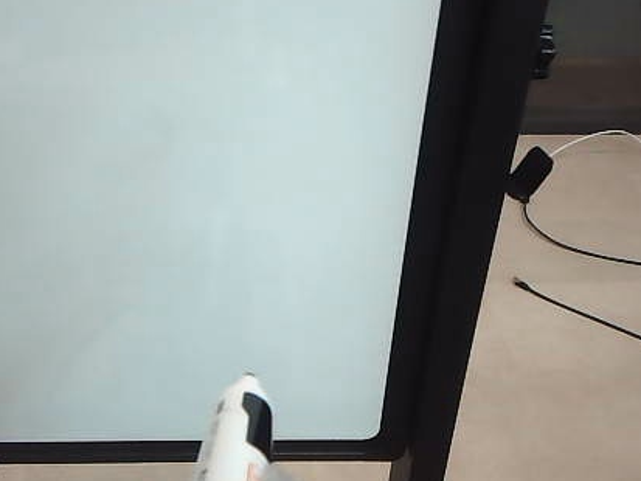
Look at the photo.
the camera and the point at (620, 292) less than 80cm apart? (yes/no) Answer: no
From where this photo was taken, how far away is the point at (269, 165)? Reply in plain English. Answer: From the lens, the point at (269, 165) is about 0.307m away.
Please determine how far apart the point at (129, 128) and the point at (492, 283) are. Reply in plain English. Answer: The Euclidean distance from the point at (129, 128) to the point at (492, 283) measures 1.497m.
